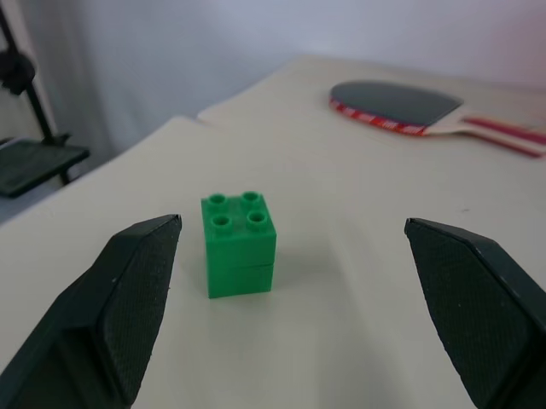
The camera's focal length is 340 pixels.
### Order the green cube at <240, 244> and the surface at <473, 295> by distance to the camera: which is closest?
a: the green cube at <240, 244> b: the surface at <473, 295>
b

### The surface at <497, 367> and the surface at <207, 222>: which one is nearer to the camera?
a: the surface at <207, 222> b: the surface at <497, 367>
b

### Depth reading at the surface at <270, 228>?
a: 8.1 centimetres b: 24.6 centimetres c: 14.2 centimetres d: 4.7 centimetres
c

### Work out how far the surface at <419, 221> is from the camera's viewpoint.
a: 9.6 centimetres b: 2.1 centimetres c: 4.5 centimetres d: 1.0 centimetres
a

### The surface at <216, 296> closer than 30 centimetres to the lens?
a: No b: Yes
b

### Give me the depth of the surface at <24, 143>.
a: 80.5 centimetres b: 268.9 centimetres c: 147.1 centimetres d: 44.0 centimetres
a

